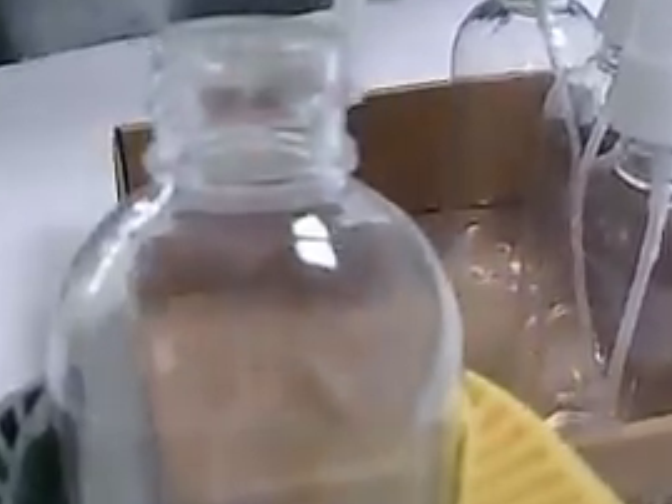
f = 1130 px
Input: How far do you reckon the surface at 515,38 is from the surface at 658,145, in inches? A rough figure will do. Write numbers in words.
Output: Two inches.
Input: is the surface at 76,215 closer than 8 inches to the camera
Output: No.
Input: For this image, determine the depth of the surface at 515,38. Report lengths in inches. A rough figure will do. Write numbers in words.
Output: Ten inches.
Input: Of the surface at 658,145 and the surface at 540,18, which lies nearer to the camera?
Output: The surface at 658,145.
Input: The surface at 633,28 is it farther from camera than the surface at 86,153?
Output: No.
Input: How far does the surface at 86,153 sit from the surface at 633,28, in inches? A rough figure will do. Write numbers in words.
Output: Eight inches.
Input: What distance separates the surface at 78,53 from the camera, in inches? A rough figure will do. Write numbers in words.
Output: Fifteen inches.
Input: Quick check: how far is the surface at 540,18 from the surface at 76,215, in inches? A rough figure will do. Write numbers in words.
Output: Six inches.
